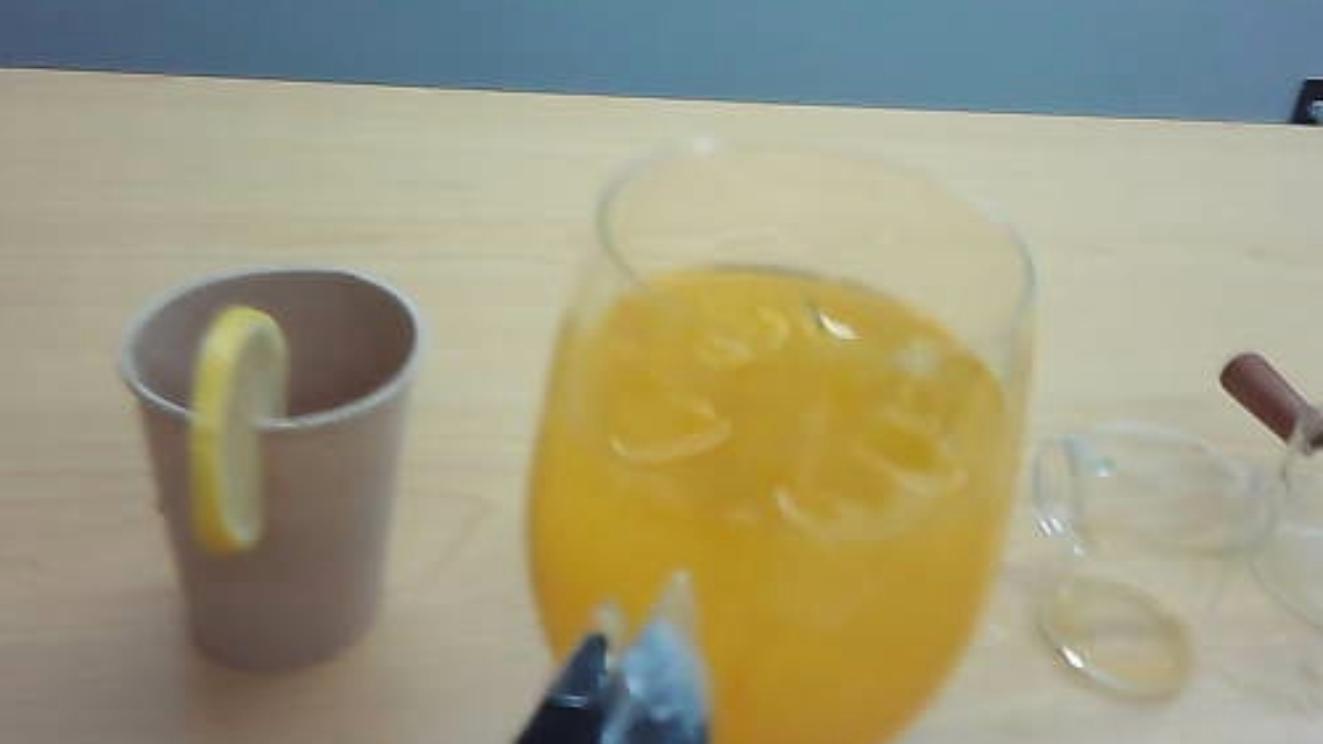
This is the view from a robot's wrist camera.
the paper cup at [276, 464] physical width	2.4 inches.
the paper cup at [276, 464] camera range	11.3 inches.
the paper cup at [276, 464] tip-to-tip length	4.2 inches.
